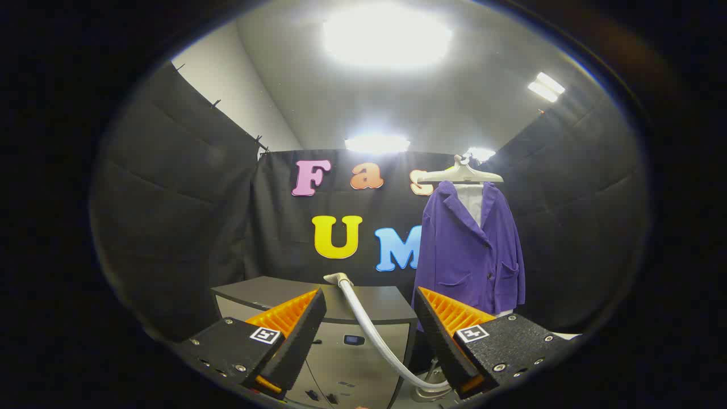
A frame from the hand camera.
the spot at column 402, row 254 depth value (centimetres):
108.1
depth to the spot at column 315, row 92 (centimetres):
166.6
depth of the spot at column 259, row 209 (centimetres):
104.5
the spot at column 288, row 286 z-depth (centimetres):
52.8
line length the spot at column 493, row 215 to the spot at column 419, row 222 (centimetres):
61.5
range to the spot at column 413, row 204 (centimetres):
121.0
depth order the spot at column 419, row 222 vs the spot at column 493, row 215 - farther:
spot at column 419, row 222
